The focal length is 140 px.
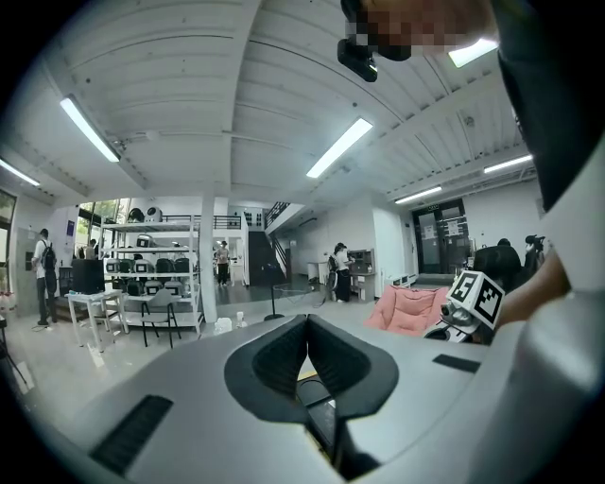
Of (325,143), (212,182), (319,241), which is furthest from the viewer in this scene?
(319,241)

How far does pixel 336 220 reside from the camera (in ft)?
15.215

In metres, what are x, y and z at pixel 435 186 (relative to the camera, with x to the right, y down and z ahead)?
(2.985, -1.330, 2.529)

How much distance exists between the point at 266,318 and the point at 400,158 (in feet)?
13.606

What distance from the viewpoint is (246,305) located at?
2889 mm

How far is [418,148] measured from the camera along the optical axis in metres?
1.871

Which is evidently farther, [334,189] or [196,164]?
[334,189]

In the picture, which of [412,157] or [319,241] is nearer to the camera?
[412,157]

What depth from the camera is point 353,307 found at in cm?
306.3

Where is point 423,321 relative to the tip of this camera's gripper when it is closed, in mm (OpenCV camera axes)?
(1001, 620, 826)

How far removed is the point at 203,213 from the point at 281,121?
2.292m

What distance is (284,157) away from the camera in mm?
2248

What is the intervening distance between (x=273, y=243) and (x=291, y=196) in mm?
2477

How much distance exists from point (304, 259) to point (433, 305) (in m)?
4.924

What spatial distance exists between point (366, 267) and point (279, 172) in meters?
3.104

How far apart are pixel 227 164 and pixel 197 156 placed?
0.622 meters

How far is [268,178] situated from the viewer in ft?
9.457

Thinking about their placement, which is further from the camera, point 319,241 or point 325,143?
point 319,241

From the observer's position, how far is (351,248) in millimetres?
4173

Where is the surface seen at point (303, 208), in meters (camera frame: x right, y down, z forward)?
(-0.079, -1.026, 4.067)

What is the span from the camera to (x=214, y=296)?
2532 millimetres

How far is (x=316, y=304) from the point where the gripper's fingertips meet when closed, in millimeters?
3632

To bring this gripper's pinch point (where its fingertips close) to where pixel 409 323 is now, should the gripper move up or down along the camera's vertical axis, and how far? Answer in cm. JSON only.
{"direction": "down", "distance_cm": 67.2}

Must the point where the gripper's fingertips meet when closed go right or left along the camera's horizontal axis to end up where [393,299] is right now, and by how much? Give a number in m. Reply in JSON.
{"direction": "right", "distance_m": 0.878}

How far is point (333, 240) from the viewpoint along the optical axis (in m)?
4.753

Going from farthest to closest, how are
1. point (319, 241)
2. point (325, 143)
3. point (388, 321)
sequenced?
1. point (319, 241)
2. point (325, 143)
3. point (388, 321)

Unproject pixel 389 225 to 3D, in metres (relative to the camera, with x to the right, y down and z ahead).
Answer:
(2.433, -0.538, 3.829)
